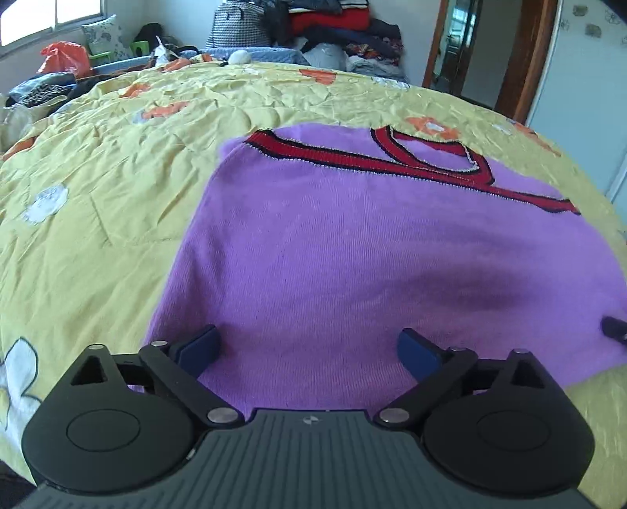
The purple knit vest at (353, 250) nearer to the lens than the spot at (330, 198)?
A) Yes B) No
A) Yes
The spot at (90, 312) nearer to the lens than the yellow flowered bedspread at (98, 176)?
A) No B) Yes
B) Yes
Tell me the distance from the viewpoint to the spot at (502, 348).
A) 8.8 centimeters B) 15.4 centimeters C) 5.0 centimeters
B) 15.4 centimeters
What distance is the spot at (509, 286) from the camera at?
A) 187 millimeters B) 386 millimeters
A) 187 millimeters
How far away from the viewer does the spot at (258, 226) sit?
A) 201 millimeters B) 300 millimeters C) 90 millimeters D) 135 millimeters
A) 201 millimeters
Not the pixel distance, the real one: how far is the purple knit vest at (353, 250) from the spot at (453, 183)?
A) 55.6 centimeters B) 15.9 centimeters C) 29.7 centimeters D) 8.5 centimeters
B) 15.9 centimeters
